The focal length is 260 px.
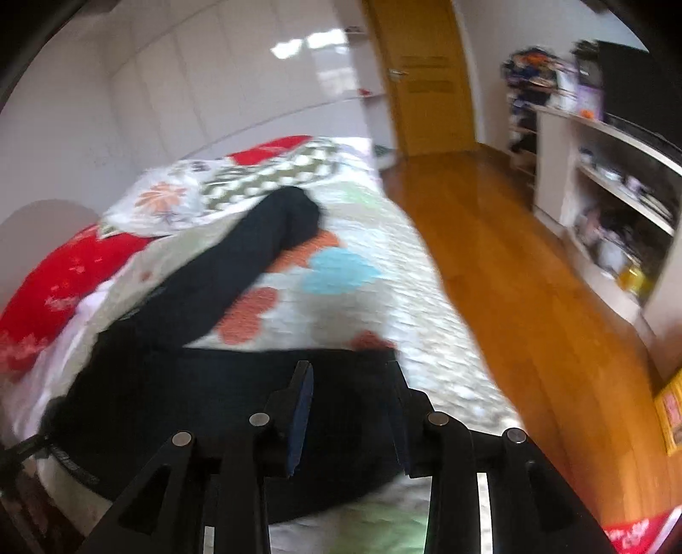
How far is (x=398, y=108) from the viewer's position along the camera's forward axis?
208.3 centimetres

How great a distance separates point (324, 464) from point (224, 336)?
0.189 m

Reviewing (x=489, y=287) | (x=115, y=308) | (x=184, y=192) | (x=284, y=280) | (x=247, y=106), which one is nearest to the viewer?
(x=284, y=280)

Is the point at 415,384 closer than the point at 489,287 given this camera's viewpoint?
Yes

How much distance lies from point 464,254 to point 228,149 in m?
1.974

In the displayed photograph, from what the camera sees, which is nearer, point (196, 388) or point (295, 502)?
point (295, 502)

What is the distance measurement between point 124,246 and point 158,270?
374 millimetres

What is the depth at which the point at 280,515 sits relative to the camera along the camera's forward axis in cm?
13.7

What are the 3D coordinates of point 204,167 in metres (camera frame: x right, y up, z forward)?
(-0.519, 0.508, 0.799)

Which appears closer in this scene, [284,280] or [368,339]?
[368,339]

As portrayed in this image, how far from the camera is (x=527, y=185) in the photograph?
152.4 cm

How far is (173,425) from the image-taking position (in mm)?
194

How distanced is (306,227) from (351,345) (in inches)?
8.11

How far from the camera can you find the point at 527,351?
699mm

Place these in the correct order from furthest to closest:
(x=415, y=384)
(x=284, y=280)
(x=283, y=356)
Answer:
1. (x=284, y=280)
2. (x=283, y=356)
3. (x=415, y=384)

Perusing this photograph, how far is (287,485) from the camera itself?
0.153 m

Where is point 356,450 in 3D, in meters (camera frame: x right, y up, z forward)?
(0.010, -0.104, 0.164)

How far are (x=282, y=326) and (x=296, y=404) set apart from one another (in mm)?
194

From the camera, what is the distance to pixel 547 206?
3.485 ft

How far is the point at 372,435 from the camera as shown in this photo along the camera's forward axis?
0.169m

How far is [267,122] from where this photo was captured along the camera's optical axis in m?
1.679

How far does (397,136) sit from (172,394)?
288.7 cm

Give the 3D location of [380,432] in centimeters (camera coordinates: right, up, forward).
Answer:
(2.7, -9.3, 17.0)
